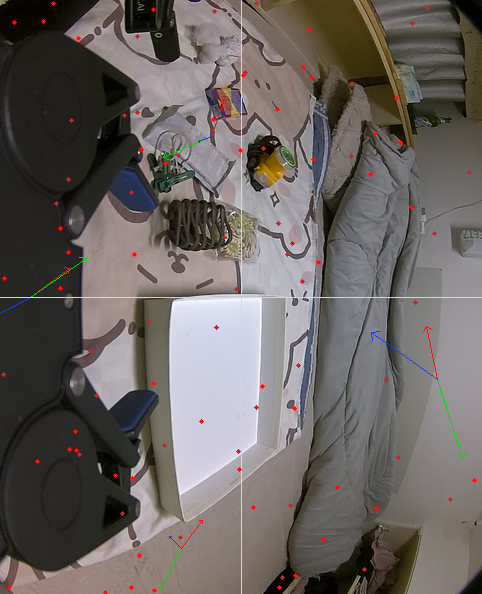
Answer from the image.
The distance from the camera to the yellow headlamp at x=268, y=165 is 47 cm.
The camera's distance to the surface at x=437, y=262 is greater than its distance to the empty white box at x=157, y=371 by 70 cm.
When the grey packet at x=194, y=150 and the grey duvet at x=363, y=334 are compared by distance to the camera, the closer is the grey packet.
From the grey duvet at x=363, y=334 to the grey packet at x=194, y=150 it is 72 cm.
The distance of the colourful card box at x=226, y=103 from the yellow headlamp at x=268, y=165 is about 14 cm.
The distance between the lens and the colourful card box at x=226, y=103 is 38 cm.
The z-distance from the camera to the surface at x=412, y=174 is 81 cm.
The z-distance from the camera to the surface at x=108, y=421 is 7 cm.
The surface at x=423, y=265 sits 105 cm from the camera.
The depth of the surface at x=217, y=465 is 43 cm.
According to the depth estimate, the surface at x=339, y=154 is 68 cm from the camera.
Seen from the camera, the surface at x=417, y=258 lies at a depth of 106 cm.
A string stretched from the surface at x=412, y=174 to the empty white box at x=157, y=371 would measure 113 cm.
